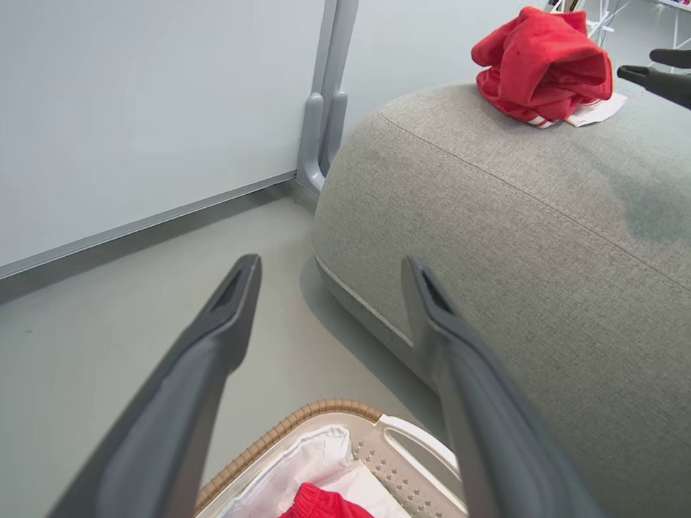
Query: what is distance between point <651, 499> and the metal post located at <321, 107>
Reply in plain English.
Result: Somewhere around 26.6 inches.
Query: Which is at less depth: the metal post located at <321, 107> or point <302, 363>? Reply in plain English.
Result: That would be point <302, 363>.
Query: depth check: point <300, 50> beyond point <682, 331>? (yes/no)
Result: Yes.
